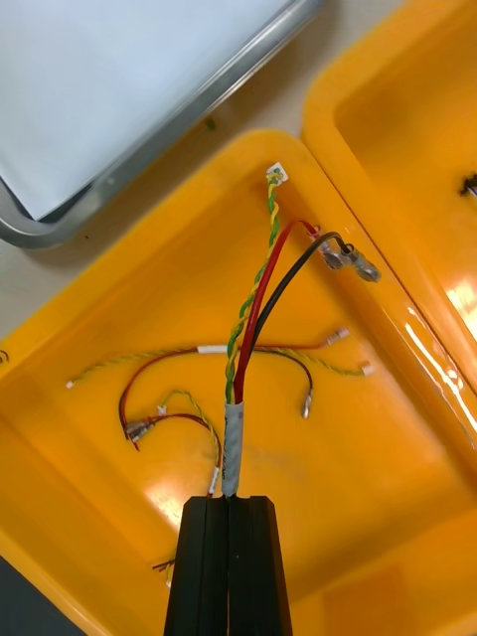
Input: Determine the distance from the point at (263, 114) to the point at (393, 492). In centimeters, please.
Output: 29.4
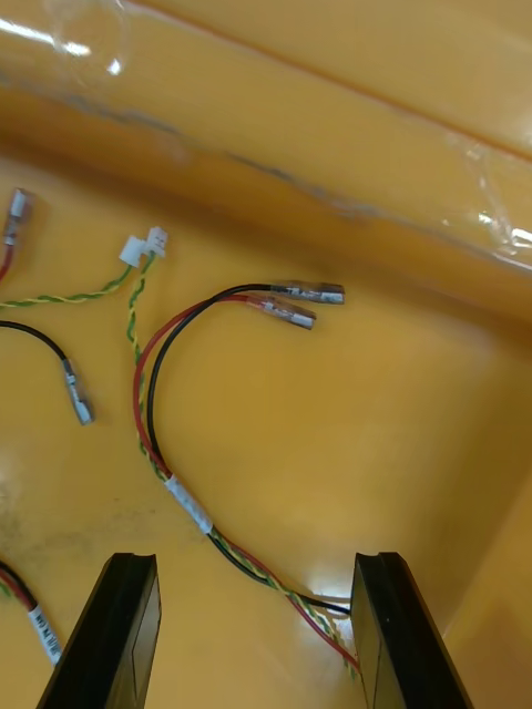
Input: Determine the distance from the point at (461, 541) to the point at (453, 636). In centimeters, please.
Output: 3.9
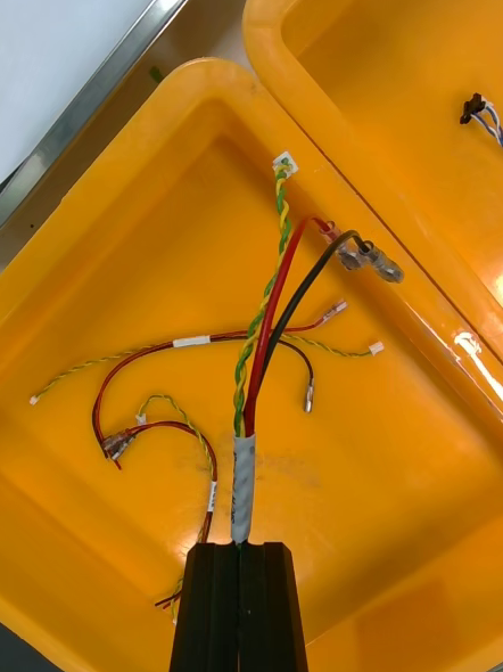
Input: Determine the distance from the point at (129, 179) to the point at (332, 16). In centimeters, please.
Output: 13.6
